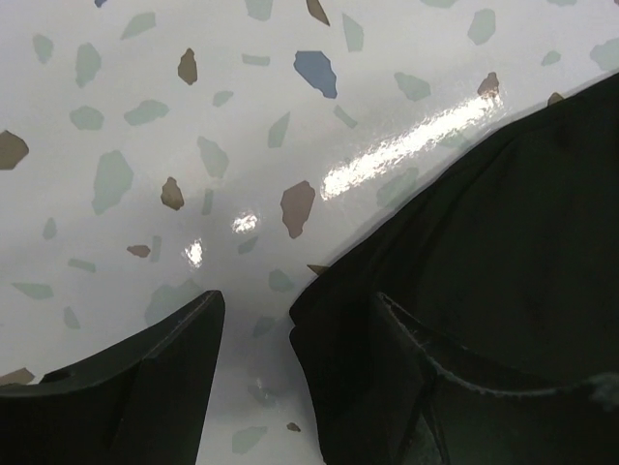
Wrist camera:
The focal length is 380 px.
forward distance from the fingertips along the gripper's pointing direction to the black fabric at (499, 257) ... 16 millimetres
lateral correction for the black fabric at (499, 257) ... right
